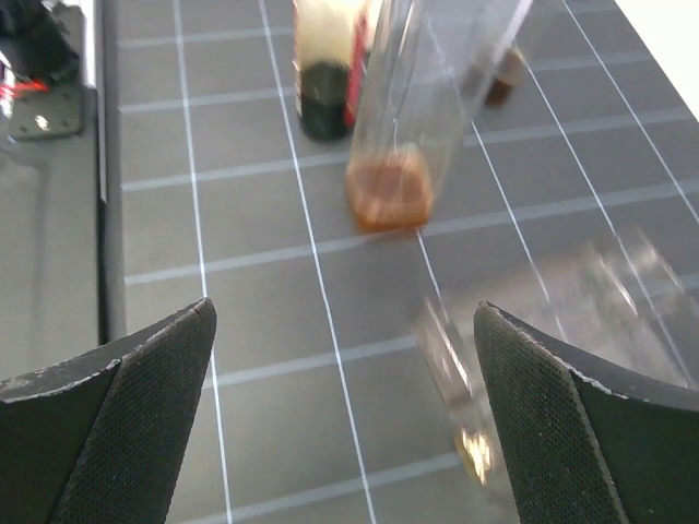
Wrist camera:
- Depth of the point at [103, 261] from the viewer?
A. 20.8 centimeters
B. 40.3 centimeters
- B. 40.3 centimeters
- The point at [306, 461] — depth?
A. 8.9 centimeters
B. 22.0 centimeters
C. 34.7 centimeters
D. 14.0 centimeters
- C. 34.7 centimeters
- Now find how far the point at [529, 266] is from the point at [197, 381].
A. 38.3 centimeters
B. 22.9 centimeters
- A. 38.3 centimeters
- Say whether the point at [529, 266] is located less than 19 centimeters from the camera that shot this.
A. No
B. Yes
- A. No
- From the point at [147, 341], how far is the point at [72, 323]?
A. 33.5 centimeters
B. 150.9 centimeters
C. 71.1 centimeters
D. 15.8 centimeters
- A. 33.5 centimeters
